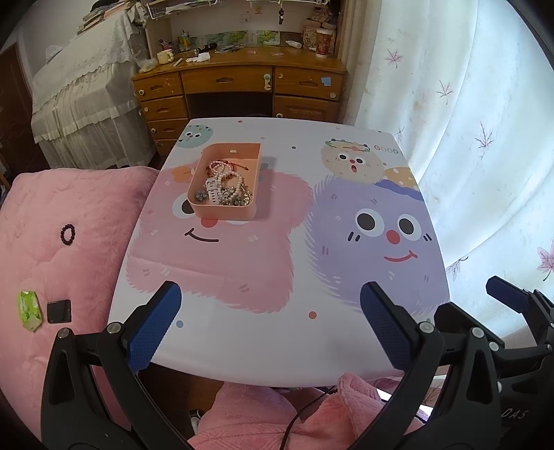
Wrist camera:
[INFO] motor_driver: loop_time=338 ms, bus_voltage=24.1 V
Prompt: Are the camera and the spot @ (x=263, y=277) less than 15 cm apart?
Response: no

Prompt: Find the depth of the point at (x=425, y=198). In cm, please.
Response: 43.6 cm

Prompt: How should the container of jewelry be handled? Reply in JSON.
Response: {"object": "container of jewelry", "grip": "hold gently by opposite sides", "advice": "keep it level so nothing spills"}

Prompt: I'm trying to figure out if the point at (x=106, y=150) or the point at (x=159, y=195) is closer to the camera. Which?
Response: the point at (x=159, y=195)

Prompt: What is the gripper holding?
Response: Nothing, it's empty.

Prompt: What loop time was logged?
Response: The logged loop time was 338 ms.

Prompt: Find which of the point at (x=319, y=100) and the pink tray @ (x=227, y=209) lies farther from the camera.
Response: the point at (x=319, y=100)

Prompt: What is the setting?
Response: It's a home room with a table covered by a cartoon-print cloth, near a wooden desk and a curtain.

